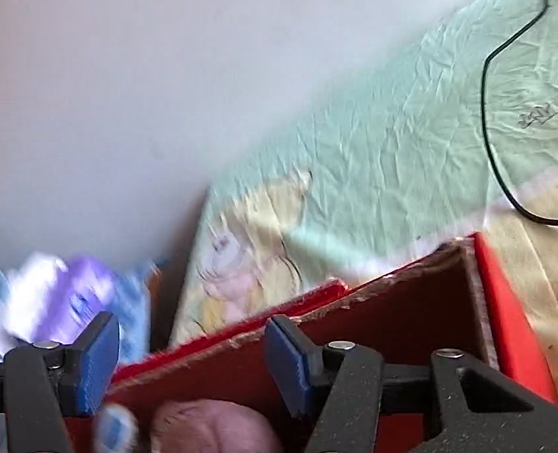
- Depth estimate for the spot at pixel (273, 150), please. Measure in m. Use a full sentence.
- From the viewpoint of this photo, the spot at pixel (273, 150) is 0.586 meters away.
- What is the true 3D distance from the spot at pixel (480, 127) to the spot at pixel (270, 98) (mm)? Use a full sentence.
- Going straight from the spot at pixel (480, 127) to the spot at pixel (270, 98) covers 281 millimeters.
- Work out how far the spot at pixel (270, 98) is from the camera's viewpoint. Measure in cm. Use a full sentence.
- Measured from the camera, the spot at pixel (270, 98) is 57.7 centimeters away.
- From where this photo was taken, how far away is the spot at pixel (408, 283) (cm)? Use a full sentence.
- Measured from the camera, the spot at pixel (408, 283) is 15.7 centimeters away.
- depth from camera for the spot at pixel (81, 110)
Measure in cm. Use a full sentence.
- From where the picture was taken, the spot at pixel (81, 110) is about 59.3 centimeters away.
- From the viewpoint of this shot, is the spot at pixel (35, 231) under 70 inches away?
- yes
